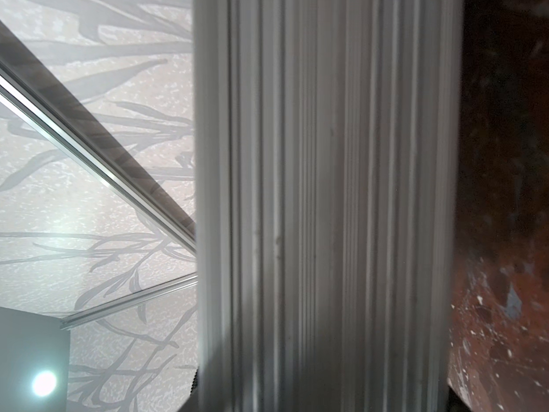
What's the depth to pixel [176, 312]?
The camera is 105.1 centimetres from pixel [176, 312].
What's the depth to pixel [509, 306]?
The camera is 11.2 centimetres from pixel [509, 306].
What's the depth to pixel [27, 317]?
The camera is 100.2 centimetres from pixel [27, 317].
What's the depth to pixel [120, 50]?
The camera is 45.7 centimetres from pixel [120, 50].
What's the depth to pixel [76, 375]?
The camera is 103.6 centimetres from pixel [76, 375].
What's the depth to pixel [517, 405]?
The camera is 12.4 centimetres from pixel [517, 405].
